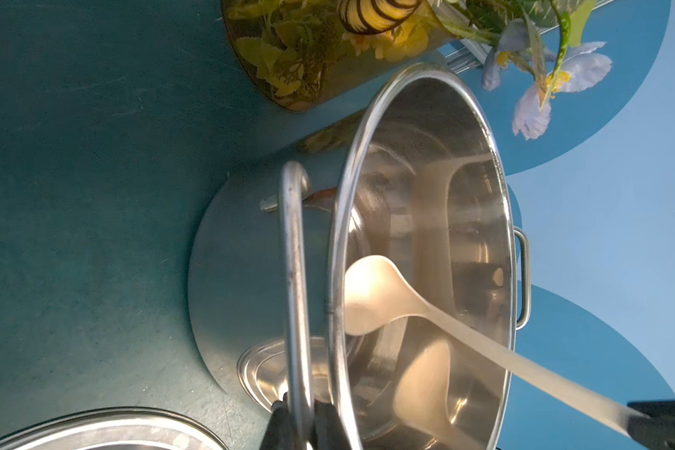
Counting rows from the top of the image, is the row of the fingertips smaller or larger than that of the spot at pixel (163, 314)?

larger

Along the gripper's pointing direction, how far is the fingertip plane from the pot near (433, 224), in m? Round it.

0.21

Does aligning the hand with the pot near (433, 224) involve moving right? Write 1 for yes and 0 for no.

1

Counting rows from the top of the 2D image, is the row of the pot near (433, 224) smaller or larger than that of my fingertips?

smaller

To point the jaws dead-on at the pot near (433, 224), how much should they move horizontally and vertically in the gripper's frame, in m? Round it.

right by 0.13 / down by 0.04

